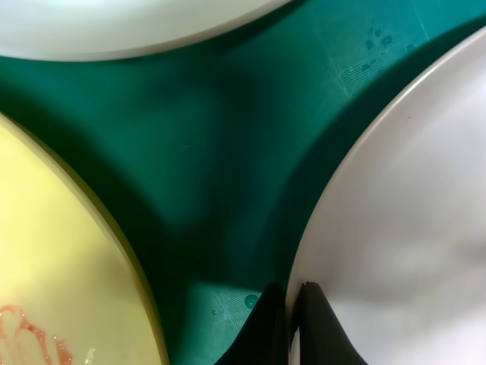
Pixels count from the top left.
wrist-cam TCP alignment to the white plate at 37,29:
Left 2.4in and up 2.8in
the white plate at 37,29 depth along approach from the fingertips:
0.6in
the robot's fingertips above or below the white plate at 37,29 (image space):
Below
